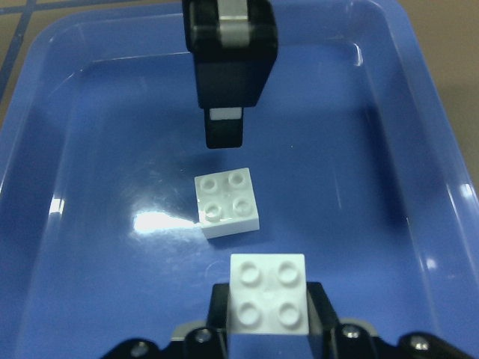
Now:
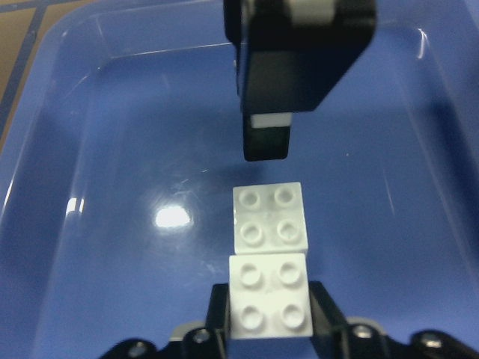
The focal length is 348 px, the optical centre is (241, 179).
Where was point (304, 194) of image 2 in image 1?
[254, 178]
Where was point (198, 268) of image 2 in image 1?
[166, 241]
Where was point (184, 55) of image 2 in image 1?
[157, 61]
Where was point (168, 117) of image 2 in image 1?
[142, 114]
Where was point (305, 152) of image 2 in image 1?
[258, 145]
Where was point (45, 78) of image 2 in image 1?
[33, 80]
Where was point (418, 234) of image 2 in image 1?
[345, 211]
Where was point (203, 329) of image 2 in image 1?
on the gripper
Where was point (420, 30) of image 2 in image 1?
[355, 45]
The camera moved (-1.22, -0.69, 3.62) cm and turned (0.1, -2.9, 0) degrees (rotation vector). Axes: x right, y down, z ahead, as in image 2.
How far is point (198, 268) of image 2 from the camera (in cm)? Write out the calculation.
In image 1: (166, 241)
Lens distortion: small
Without the rotation = (166, 241) rotated by (-0.1, 2.9, 0) degrees = (184, 241)
Parallax in y = 241 - 268 = -27 px
Pixels from centre = 241 - 179 = 62 px
Depth = (focal length · move down - pixels from centre · move ahead) / parallax = (348 · (-0.69) - 62 · 3.62) / (-27) = (-240.12 - 224.44) / (-27) = -464.56 / (-27) = 17.2 cm
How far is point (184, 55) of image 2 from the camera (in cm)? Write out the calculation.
In image 1: (157, 61)
Lens distortion: small
Without the rotation = (157, 61) rotated by (-0.1, 2.9, 0) degrees = (175, 63)
Parallax in x = 175 - 184 = -9 px, too small to triangulate
Depth by eye ≈ 23.6 cm
